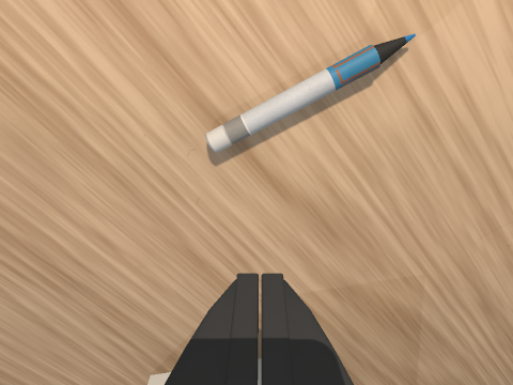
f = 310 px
### how much further forward from the gripper tips to the pen
Round it.
6 cm

### how far forward along the gripper's axis is the spot at pixel x=195, y=93 relative to the finger tips
Round it.
7 cm

### How far sideways must you move the gripper to be aligned with the pen? Round it.
2 cm to the right

### Lining up with the spot at pixel x=195, y=93 — what's the left/right and up/down move for the gripper? Round it.
3 cm to the left and 5 cm up

